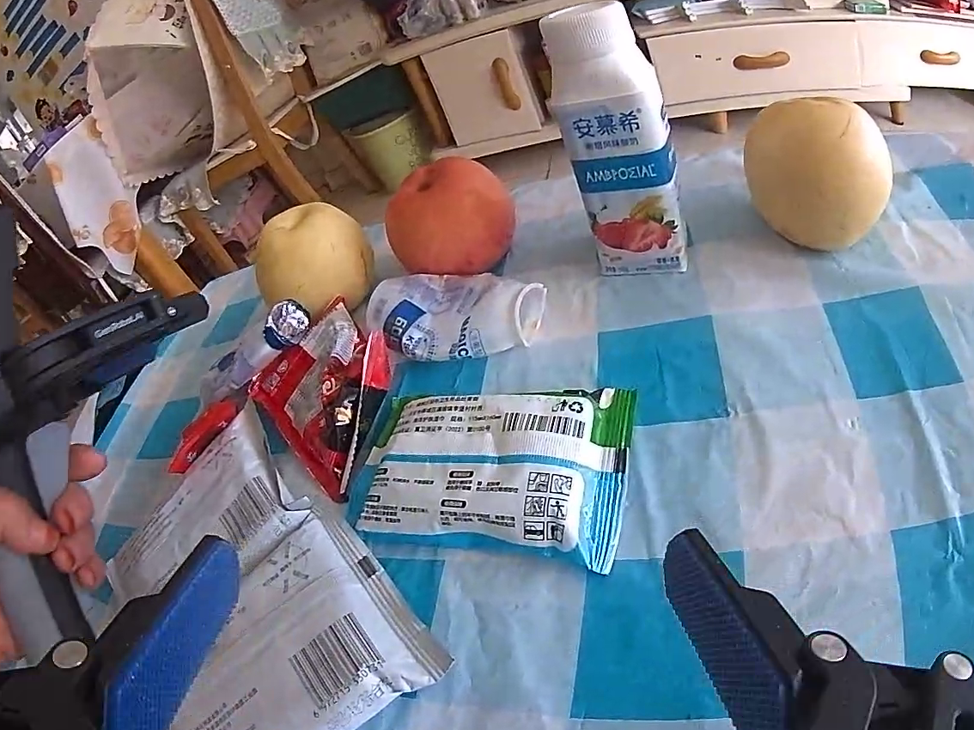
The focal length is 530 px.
Between the yogurt bottle located at 607,96 and the red apple located at 450,220, which has the larger pixel column number, counting from the image's left edge: the red apple located at 450,220 or the yogurt bottle located at 607,96? the yogurt bottle
To avoid crossing, the arm entering from the image's left edge should take which object, the red apple located at 450,220 or the yogurt bottle located at 607,96? the red apple
With one ping from a sonar on the camera, would it pick up the echo off the red apple located at 450,220 before the one off the yogurt bottle located at 607,96? no
